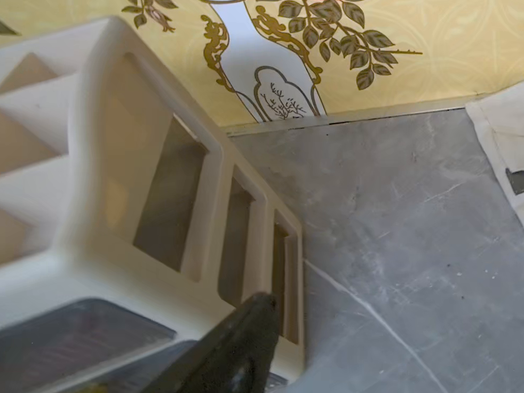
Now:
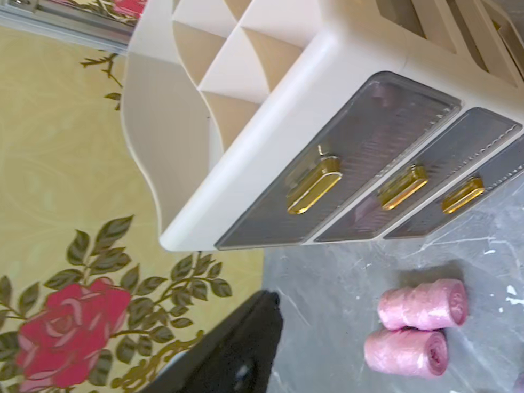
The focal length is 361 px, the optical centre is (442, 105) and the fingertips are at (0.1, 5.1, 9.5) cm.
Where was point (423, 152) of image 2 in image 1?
[107, 375]
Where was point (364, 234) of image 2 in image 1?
out of view
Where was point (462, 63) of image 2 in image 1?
[199, 293]
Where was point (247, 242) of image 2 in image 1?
out of view
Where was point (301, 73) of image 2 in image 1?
out of view
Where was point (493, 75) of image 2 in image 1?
[232, 305]
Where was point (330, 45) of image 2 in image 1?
[47, 267]
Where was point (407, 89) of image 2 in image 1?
[116, 317]
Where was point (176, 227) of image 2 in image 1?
out of view
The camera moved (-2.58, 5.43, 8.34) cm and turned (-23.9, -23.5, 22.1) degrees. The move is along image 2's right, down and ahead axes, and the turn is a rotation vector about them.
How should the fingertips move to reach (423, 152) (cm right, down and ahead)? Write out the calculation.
Same point in image 1: (107, 375)
Lens distortion: small, but non-square pixels can throw off triangulation
Depth ≈ 24.8 cm
Right of the camera = (x - centre x) * depth / focal length = (423 - 442) * 24.8 / 361 = -1.3 cm
Down from the camera = (y - centre y) * depth / focal length = (152 - 105) * 24.8 / 361 = 3.2 cm
Offset = (right, down, depth) - fingertips = (-1.3, 3.2, 24.8) - (0.1, 5.1, 9.5) = (-1.4, -1.9, 15.3) cm
If I closed now, would that point be between the fingertips? no
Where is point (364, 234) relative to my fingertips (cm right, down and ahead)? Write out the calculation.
Same point in image 1: out of view, so can't triangulate
Depth ≈ 33.6 cm
Right of the camera ≈ -7.3 cm
Down from the camera ≈ 11.3 cm
Offset = (right, down, depth) - fingertips = (-7.3, 11.3, 33.6) - (0.1, 5.1, 9.5) = (-7.4, 6.2, 24.1) cm
If I closed now, would that point be between the fingertips? no
